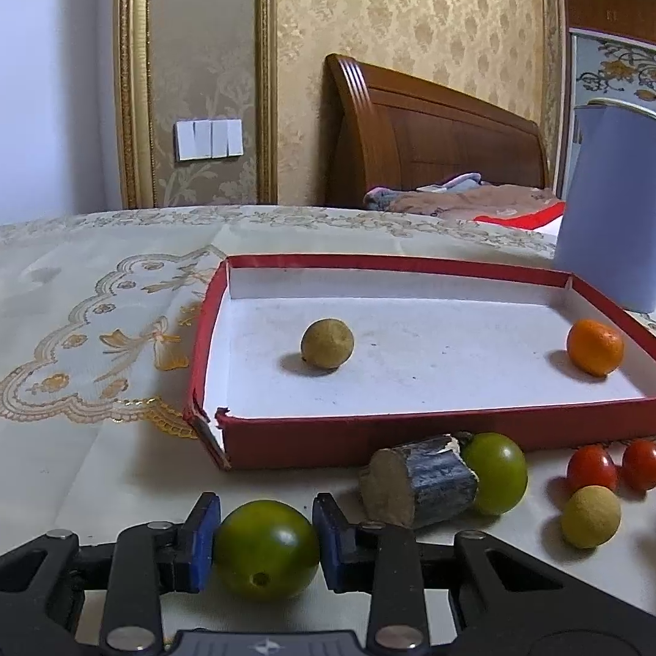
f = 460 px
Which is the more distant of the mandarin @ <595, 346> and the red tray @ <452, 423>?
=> the mandarin
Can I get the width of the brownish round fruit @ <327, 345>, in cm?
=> approx. 3.3 cm
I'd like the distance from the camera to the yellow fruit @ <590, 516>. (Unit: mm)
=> approx. 148 mm
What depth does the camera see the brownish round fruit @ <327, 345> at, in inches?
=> approx. 10.0 in
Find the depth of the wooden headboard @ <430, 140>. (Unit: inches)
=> approx. 51.8 in
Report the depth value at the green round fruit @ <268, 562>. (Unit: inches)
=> approx. 4.8 in
